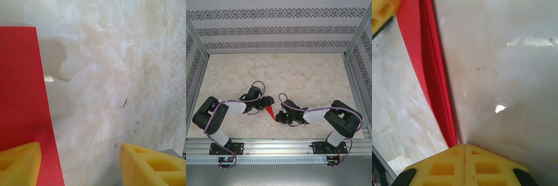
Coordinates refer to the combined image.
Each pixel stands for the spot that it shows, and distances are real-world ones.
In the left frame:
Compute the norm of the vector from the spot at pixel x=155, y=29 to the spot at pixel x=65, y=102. 0.171 m
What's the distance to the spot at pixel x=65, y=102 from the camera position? 0.106 m
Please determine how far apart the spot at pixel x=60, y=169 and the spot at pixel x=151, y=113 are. 0.179 m
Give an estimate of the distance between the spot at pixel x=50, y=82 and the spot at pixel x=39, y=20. 0.036 m
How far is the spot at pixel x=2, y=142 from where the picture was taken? 0.075 m
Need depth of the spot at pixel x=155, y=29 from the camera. 0.208 m
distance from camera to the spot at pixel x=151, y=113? 0.245 m
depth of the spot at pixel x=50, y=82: 0.094 m
